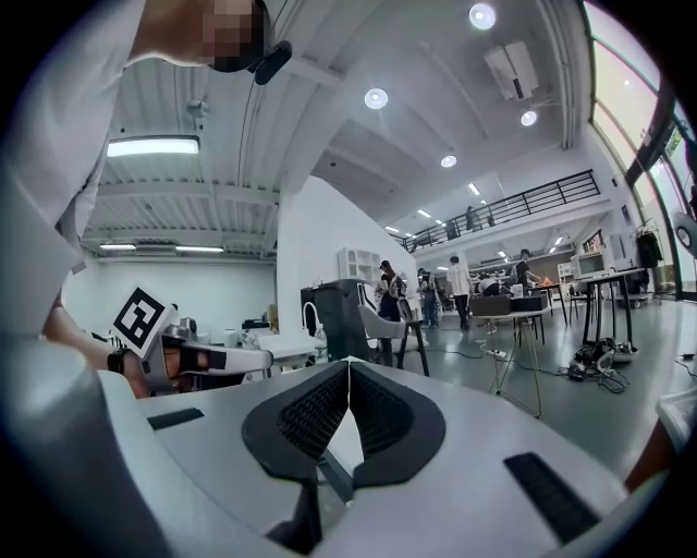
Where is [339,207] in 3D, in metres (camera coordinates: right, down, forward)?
(-0.241, -1.526, 3.311)

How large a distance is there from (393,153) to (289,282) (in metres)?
5.317

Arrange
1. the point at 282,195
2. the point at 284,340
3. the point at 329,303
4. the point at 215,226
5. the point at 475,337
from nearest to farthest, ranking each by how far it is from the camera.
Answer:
the point at 284,340 → the point at 329,303 → the point at 282,195 → the point at 475,337 → the point at 215,226

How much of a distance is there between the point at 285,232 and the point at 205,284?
11.842 ft

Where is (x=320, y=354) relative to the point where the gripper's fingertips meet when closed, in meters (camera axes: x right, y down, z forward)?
(-0.134, 0.301, 0.621)

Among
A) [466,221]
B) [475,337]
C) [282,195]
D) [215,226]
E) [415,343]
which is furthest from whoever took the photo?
[466,221]

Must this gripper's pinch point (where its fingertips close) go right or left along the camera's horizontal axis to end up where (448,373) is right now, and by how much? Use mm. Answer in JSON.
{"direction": "right", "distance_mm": 1005}

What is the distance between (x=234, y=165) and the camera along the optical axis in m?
1.554

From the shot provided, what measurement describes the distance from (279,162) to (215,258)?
355.3 cm

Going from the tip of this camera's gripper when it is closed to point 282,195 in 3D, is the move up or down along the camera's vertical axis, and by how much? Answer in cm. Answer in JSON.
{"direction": "up", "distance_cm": 119.3}

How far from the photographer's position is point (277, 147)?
146.6cm

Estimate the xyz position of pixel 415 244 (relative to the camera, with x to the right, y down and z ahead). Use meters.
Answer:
(2.662, -1.435, 6.415)

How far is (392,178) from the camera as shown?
551.5cm

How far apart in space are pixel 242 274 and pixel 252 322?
92.46 inches

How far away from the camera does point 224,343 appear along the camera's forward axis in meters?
3.586

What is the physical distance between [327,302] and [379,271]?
200.7 centimetres

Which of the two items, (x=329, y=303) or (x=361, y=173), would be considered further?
(x=361, y=173)

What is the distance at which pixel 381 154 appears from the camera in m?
4.510

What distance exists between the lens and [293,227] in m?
1.989

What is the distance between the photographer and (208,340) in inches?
135.23

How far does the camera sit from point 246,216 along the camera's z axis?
276.0 cm

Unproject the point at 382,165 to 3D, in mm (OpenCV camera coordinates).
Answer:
(1112, -3962, 4963)

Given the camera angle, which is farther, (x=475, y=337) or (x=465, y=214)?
(x=465, y=214)

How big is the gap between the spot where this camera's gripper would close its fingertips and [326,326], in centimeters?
164.4

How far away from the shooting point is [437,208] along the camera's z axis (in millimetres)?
5875

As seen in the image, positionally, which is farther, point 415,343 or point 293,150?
point 293,150

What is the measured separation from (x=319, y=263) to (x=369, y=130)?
418.9 centimetres
